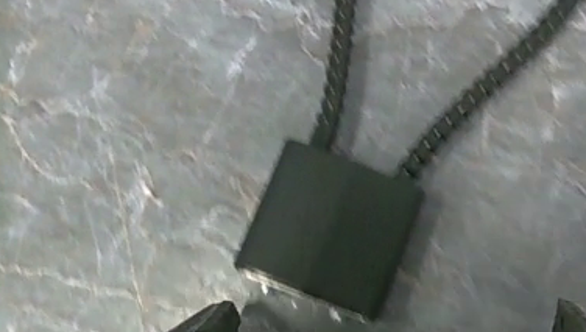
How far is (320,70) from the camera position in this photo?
0.555 feet

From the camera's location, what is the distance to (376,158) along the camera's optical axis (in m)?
0.163

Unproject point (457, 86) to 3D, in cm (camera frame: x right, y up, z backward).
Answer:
(4.0, 1.9, -16.3)

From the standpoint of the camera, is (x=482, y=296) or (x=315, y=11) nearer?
(x=482, y=296)

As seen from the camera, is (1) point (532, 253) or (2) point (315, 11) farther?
(2) point (315, 11)

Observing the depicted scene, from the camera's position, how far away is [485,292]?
15.2 cm

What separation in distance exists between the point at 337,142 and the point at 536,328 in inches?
2.55

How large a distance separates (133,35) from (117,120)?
2.2cm

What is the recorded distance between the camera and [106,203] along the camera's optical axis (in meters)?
0.171

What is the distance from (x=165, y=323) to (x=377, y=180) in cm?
6.2

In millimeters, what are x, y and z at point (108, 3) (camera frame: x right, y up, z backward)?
(-45, 40, -181)

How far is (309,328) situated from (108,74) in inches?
3.14

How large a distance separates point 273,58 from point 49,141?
58 millimetres

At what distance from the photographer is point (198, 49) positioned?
175 mm

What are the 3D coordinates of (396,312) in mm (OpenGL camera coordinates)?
(24, -34, -154)

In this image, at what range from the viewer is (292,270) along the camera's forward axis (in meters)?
0.141

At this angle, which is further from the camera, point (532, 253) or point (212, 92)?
point (212, 92)

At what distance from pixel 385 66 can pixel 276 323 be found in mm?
67

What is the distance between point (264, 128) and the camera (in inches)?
6.64

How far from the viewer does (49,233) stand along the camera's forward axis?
17.2 centimetres

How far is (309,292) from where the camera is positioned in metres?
0.140
